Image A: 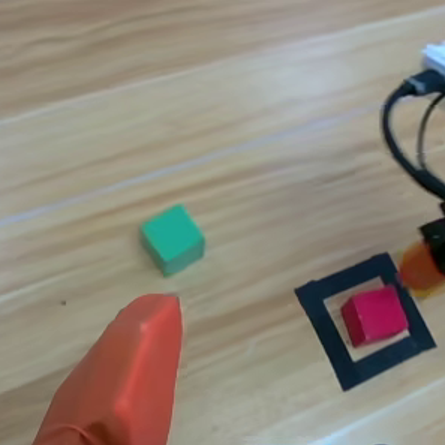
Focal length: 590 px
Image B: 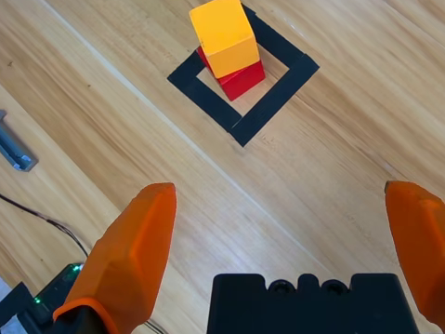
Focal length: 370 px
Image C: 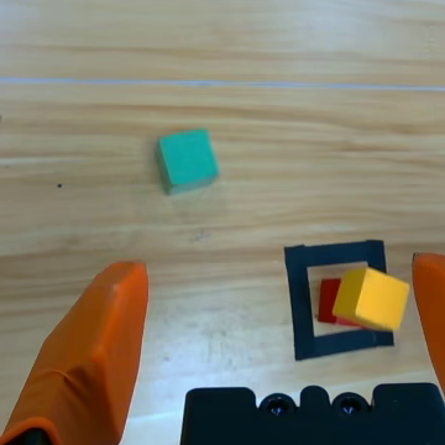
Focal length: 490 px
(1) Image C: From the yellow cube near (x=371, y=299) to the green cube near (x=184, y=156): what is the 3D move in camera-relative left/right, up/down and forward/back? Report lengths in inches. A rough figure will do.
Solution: left: 6, up: 4 and forward: 0
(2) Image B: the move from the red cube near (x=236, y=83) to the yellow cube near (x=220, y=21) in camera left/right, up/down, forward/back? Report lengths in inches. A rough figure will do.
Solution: left: 0, up: 1 and back: 2
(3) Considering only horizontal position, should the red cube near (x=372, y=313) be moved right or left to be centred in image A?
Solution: left
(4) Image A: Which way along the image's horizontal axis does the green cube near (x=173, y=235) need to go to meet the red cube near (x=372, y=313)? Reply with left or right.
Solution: right
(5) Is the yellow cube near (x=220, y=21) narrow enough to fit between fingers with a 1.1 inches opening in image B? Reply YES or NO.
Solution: NO
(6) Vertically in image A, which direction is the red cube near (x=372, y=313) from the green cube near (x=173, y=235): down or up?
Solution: down
